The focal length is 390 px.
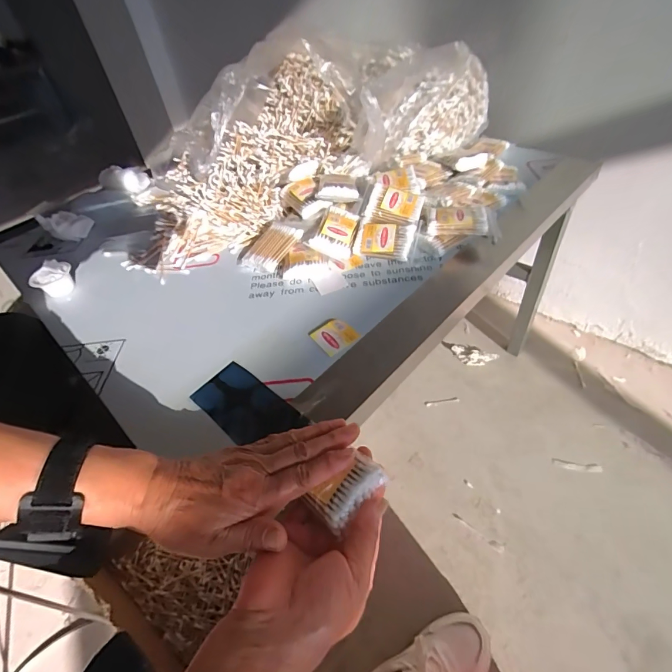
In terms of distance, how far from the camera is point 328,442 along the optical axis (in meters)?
0.308

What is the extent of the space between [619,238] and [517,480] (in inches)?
21.41

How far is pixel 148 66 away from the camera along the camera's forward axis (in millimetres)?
1451

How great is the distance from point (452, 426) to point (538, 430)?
0.579 ft

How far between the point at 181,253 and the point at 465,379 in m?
0.683

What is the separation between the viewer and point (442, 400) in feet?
2.909

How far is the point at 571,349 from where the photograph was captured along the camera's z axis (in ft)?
3.072

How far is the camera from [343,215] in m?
0.534

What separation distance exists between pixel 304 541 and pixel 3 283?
190.2 cm

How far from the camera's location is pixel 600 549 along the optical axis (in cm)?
64.6

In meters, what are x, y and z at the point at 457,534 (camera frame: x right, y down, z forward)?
(0.220, 0.358, 0.696)

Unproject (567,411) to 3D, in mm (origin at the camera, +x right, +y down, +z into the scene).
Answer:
(501, 163, 834)

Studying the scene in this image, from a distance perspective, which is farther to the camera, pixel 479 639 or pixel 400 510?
pixel 400 510

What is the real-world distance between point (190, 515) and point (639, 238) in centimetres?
94.3

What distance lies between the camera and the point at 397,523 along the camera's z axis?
72.1 cm

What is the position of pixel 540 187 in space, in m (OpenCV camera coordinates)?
(0.322, -0.235, 0.607)

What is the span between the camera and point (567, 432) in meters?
0.800

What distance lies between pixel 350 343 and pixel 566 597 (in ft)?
1.864

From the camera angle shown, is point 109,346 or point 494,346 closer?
point 109,346

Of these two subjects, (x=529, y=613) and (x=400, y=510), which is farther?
(x=400, y=510)

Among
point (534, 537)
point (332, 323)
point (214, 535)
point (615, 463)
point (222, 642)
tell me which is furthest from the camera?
point (615, 463)

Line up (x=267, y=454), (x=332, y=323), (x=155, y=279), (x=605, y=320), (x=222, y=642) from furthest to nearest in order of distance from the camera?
(x=605, y=320) → (x=155, y=279) → (x=332, y=323) → (x=267, y=454) → (x=222, y=642)

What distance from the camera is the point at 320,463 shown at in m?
0.295
